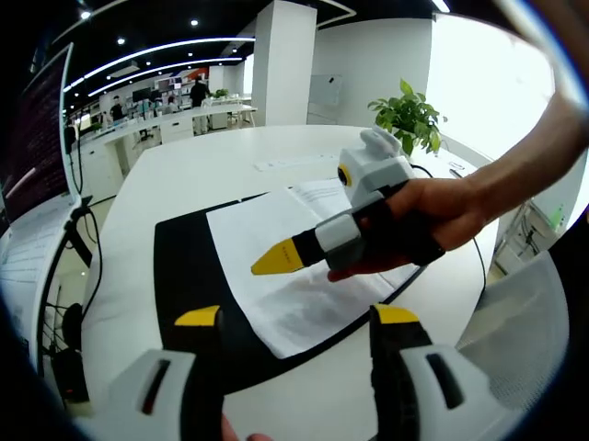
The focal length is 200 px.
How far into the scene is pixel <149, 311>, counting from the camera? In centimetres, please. Looks like 17.8 centimetres.
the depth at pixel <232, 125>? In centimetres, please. I'd say 434.9 centimetres.
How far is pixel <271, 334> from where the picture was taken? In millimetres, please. Looks like 185 millimetres.
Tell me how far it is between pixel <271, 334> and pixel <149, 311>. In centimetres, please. Approximately 16.5 centimetres.
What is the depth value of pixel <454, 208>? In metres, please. Its depth is about 0.135 metres.
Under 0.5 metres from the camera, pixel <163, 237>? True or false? true
